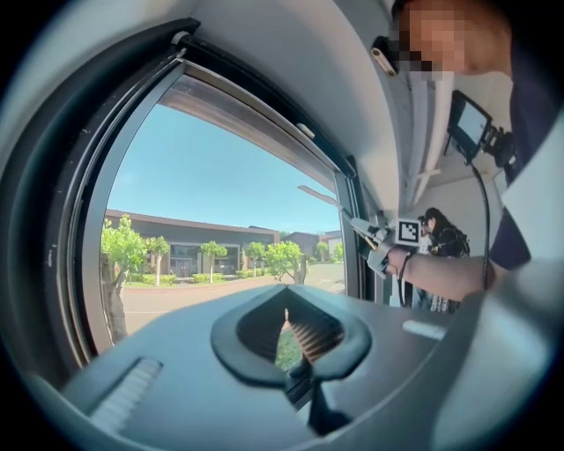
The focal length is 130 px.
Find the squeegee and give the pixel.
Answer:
(322,198)

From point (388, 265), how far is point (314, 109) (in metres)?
0.55

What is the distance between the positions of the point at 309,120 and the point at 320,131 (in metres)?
0.06

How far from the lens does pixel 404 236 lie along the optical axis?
23.9 centimetres

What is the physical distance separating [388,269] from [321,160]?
0.53 metres

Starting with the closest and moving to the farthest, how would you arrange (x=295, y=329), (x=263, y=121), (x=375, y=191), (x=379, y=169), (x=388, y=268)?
(x=295, y=329) → (x=388, y=268) → (x=263, y=121) → (x=379, y=169) → (x=375, y=191)

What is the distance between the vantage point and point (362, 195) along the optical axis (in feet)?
1.97

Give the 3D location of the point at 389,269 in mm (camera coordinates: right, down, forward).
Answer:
(250, 110, 253)

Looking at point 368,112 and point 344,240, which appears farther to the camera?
point 344,240

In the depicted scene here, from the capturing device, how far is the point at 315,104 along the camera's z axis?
375 mm

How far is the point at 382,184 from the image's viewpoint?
3.069ft

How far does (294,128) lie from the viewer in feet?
1.09

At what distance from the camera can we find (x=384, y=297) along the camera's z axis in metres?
1.59

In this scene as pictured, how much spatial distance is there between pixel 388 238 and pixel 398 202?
1.61 m

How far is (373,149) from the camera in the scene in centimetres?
57.3

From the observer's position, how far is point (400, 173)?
2.461ft

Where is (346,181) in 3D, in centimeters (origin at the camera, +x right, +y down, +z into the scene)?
(32.6, -21.1, 62.9)

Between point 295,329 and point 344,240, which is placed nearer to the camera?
point 295,329
